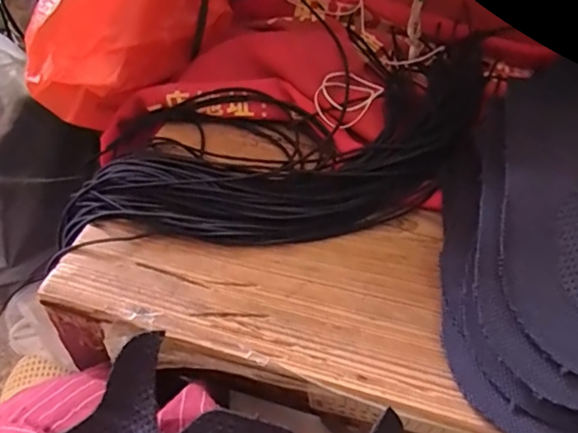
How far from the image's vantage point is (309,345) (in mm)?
337

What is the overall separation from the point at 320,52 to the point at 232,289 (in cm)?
23.9

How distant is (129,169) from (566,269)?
1.023 ft

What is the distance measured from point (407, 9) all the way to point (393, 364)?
0.34m

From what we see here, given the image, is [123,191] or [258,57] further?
[258,57]

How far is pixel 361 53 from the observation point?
0.50m

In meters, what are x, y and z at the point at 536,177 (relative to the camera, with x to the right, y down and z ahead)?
(0.155, -0.024, 0.327)

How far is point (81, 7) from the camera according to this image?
420 mm

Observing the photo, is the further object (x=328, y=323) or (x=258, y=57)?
(x=258, y=57)

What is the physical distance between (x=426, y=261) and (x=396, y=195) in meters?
0.06

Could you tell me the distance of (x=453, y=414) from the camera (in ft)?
1.05

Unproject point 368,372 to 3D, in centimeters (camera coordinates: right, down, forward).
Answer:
(5.0, 9.8, 32.9)

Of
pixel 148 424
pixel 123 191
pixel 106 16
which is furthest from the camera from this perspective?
pixel 106 16

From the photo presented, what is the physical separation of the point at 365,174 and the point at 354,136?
0.04 metres

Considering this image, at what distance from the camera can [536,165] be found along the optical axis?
332mm

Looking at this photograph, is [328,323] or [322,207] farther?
[322,207]

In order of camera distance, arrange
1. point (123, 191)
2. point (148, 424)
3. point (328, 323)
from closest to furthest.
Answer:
1. point (148, 424)
2. point (328, 323)
3. point (123, 191)

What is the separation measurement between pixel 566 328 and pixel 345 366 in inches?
5.19

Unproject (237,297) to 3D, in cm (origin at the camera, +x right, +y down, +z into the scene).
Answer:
(-3.5, 5.5, 35.3)

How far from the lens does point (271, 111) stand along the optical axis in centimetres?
44.7

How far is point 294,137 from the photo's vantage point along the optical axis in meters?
0.43

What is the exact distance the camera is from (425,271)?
378mm

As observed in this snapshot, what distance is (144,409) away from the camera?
278 millimetres
